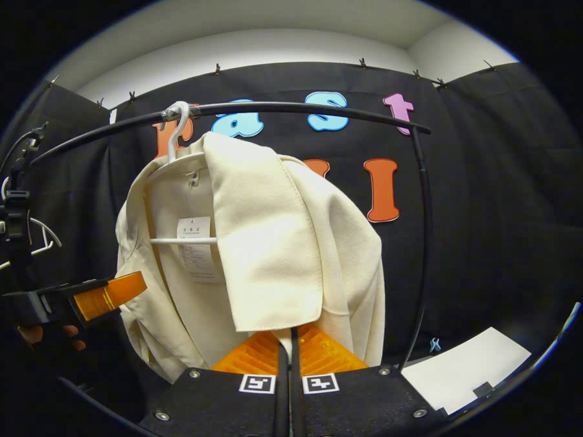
**Question:** Give me the depth of the surface at (155, 113). Answer in a sentence.
**Answer:** The image puts the surface at (155, 113) at a depth of 190 mm.

**Question:** Give me the depth of the surface at (197, 202). Answer in a sentence.
**Answer:** The image puts the surface at (197, 202) at a depth of 215 mm.

**Question:** Give me the depth of the surface at (215, 141). Answer in a sentence.
**Answer:** The image puts the surface at (215, 141) at a depth of 160 mm.

**Question:** Give me the depth of the surface at (365, 179). Answer in a sentence.
**Answer:** The image puts the surface at (365, 179) at a depth of 867 mm.

**Question:** Give me the depth of the surface at (331, 291). Answer in a sentence.
**Answer:** The image puts the surface at (331, 291) at a depth of 118 mm.

**Question:** Give me the depth of the surface at (141, 347). Answer in a sentence.
**Answer:** The image puts the surface at (141, 347) at a depth of 243 mm.

**Question:** What's the camera's distance to the surface at (291, 140)? Answer in a sentence.
**Answer:** Measured from the camera, the surface at (291, 140) is 843 mm away.

